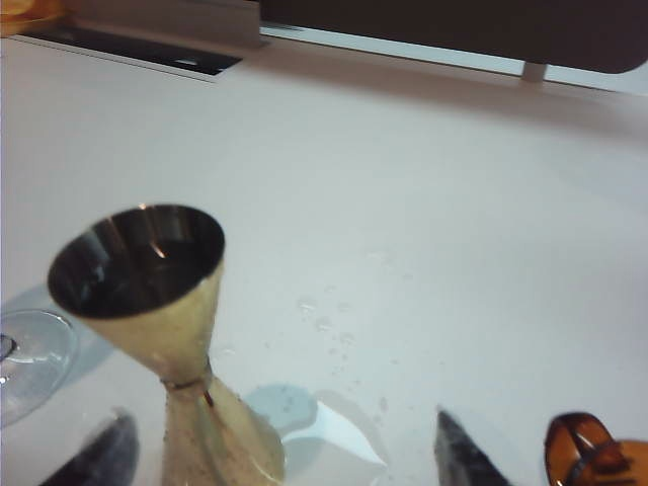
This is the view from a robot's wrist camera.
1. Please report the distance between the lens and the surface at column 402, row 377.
approximately 9.0 in
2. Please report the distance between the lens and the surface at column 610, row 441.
approximately 6.0 in
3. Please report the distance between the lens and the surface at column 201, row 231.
approximately 5.0 in
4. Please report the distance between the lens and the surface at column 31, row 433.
approximately 8.3 in
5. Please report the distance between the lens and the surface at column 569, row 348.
approximately 9.5 in
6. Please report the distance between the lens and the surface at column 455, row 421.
approximately 8.3 in
